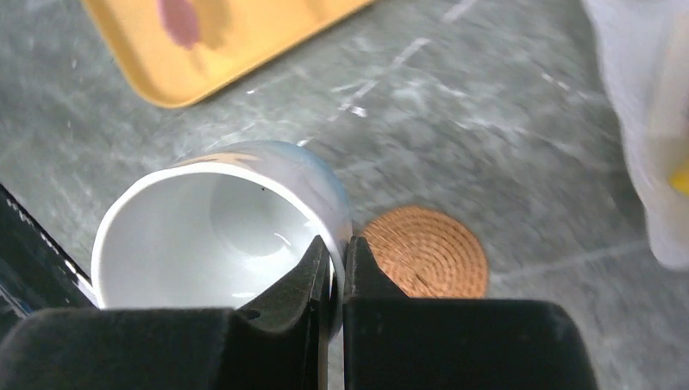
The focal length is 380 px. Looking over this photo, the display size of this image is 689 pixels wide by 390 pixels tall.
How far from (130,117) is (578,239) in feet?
1.079

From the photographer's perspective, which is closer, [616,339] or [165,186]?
[165,186]

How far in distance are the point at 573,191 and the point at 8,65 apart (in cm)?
41.2

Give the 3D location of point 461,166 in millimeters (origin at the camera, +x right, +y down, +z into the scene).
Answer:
(79, -19, 250)

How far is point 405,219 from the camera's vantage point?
0.258 metres

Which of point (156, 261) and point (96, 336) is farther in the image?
point (156, 261)

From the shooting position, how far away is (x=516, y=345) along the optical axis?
0.038 meters

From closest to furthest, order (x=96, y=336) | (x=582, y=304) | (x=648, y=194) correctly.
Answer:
1. (x=96, y=336)
2. (x=648, y=194)
3. (x=582, y=304)

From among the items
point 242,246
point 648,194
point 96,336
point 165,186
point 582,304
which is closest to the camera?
point 96,336

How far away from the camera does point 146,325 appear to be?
0.128ft

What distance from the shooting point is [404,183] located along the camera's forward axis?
25.8 cm

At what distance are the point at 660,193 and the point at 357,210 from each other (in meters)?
0.192

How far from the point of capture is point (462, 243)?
10.11 inches

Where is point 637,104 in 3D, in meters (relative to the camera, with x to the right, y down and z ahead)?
(0.174, -0.054, 0.214)

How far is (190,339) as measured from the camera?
0.039 metres

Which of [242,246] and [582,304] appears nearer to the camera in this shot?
[242,246]

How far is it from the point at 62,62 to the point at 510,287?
36.2cm

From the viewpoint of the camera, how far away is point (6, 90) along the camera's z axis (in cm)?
28.7

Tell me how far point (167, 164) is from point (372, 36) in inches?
6.81

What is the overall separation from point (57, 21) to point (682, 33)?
0.398 metres

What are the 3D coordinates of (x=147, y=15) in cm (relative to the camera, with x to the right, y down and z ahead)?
(-13.3, -12.2, 25.8)

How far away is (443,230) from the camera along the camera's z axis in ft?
0.842

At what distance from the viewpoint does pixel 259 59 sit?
0.252 metres
